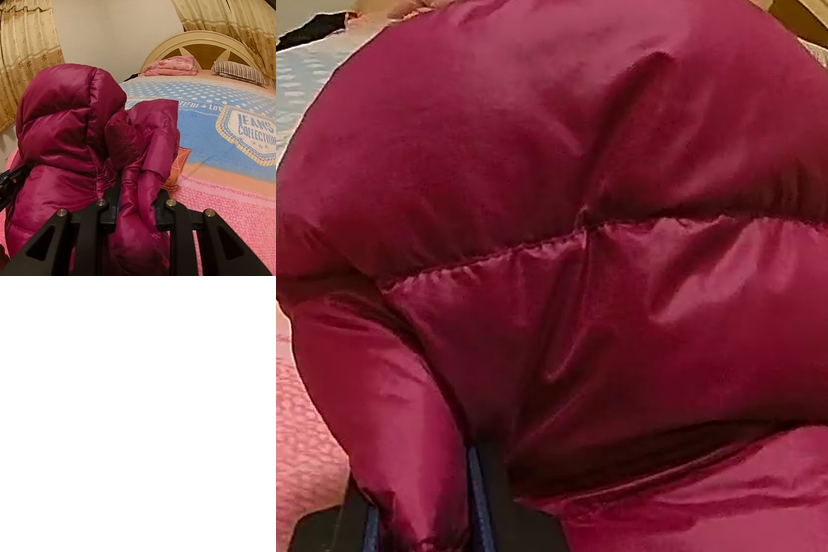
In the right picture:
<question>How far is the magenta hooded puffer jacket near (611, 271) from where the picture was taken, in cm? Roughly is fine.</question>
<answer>Somewhere near 10 centimetres.</answer>
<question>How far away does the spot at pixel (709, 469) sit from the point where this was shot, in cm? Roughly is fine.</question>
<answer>It's about 11 centimetres away.</answer>
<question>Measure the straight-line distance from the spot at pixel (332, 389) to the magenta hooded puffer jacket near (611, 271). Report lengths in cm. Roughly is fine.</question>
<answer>approx 5 centimetres</answer>
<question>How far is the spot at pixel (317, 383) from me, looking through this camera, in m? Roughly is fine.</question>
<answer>Close to 0.11 metres.</answer>
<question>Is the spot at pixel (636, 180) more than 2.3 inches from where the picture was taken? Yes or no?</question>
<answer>Yes.</answer>
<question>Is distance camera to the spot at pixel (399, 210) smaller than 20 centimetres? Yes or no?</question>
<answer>Yes.</answer>
